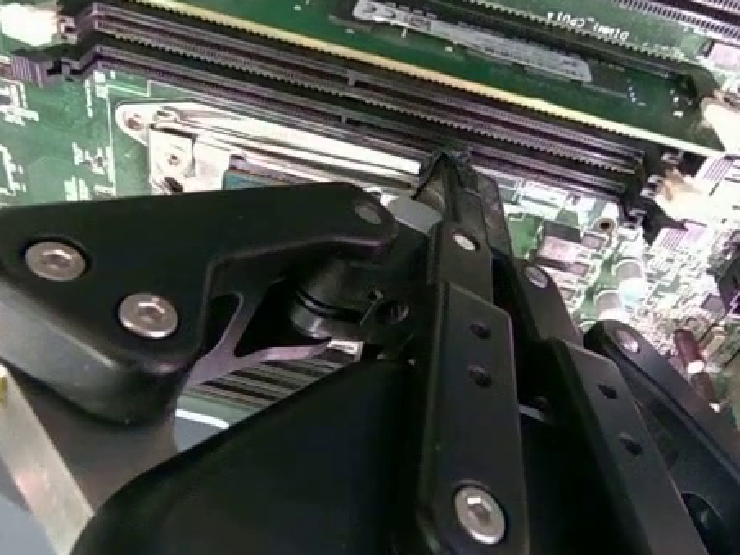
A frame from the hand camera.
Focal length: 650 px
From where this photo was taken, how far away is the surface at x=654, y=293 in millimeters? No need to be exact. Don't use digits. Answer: One hundred eighty-four millimetres.
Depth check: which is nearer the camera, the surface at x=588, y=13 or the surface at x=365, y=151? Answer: The surface at x=588, y=13.
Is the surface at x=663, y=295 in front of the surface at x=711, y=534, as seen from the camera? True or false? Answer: False.
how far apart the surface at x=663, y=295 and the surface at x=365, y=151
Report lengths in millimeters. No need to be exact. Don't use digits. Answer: Ninety-six millimetres.
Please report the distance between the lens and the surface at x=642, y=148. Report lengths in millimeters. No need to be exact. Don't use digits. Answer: One hundred forty-eight millimetres.
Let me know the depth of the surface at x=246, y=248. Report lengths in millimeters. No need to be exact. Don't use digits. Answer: Ninety-four millimetres.
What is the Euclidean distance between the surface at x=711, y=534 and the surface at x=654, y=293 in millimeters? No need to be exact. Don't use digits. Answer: Ninety-nine millimetres.
